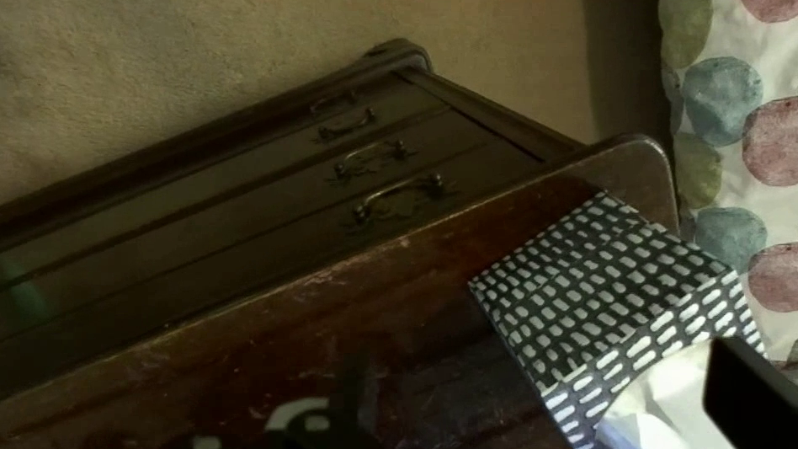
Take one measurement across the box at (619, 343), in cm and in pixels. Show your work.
Actual size ≈ 10.9 cm
Opposite edges: (540, 398), (728, 269)
Apparent size = sqrt((728 - 540)^2 + (398 - 269)^2) = 228 px
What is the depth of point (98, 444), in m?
0.403
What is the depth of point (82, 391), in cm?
38.5
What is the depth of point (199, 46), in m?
1.043
